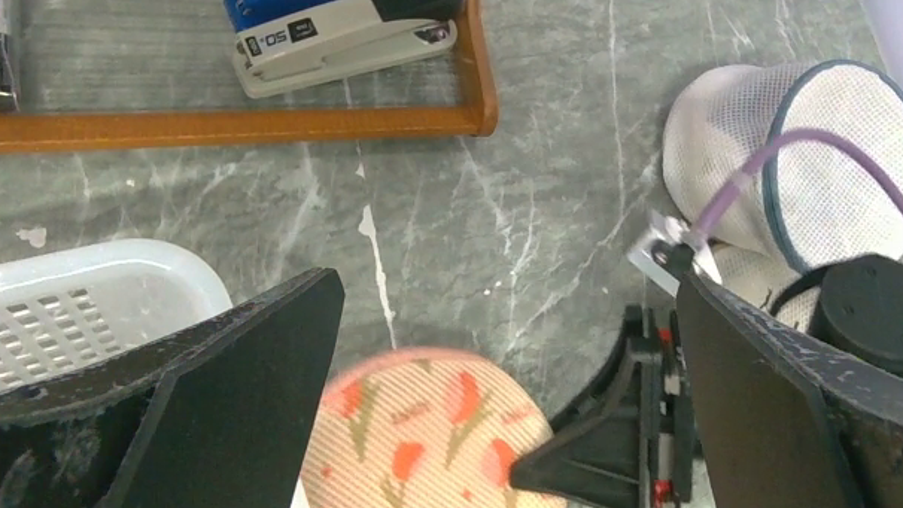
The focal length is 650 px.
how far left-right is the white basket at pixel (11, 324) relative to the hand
Left 21 centimetres.
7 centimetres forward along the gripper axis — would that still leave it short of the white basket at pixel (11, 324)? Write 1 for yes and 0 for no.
0
